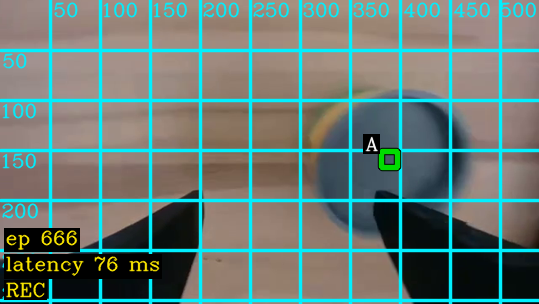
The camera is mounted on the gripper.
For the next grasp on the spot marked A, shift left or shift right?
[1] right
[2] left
1

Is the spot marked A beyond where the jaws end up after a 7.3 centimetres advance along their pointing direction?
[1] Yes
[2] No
2

